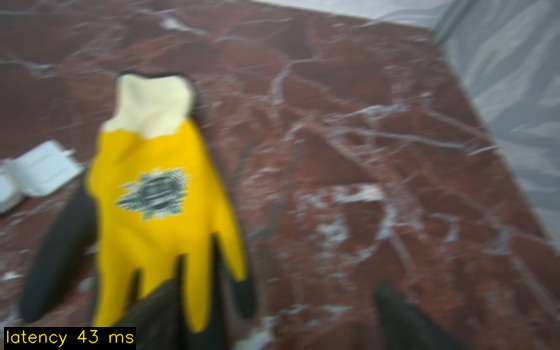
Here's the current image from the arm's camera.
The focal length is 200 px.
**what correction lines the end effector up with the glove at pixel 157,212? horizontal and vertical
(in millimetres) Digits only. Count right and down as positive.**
[-78, -5]

